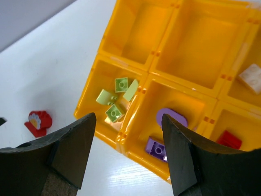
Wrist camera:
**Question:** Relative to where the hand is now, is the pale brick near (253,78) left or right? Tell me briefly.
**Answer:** Right for the pale brick near (253,78).

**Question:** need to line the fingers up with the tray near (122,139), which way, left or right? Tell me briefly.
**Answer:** Left, judging by the image.

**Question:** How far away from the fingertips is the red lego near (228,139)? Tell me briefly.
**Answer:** Close to 9.1 inches.

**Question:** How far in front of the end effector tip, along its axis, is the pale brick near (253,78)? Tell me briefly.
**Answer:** Around 4.7 inches forward.

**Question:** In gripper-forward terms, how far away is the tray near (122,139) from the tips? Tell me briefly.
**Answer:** 1.9 inches forward.

